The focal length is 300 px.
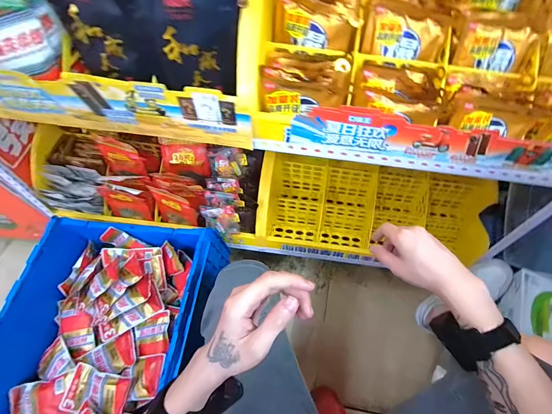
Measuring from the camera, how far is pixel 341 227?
0.970m

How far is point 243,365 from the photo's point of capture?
30.3cm

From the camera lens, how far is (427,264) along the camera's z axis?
377 mm

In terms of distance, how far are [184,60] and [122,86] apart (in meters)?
0.109

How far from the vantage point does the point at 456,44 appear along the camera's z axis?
1.681 ft

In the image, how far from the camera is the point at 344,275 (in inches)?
44.35

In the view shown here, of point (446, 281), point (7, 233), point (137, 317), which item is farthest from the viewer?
point (7, 233)

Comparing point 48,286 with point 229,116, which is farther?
point 48,286

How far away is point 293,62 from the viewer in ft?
1.716

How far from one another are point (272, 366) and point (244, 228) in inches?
16.68

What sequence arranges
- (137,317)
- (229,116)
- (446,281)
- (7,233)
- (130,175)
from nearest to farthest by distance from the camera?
(446,281) → (229,116) → (137,317) → (130,175) → (7,233)

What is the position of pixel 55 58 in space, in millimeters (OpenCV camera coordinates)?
(-365, -248, 561)

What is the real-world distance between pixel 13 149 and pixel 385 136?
0.939 meters

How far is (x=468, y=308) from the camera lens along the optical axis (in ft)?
1.093

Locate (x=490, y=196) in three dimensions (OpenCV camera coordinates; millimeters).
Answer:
(621, -29, 809)

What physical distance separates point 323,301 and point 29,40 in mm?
1018

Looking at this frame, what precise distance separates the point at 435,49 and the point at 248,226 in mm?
608

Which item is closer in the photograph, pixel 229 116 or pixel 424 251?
pixel 424 251

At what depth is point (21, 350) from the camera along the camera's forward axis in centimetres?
76.0

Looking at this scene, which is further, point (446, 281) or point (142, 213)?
point (142, 213)

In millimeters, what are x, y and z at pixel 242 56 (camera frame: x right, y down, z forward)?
(-47, -231, 482)

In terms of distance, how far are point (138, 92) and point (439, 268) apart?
0.533 metres

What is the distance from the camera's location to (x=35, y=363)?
0.784 metres
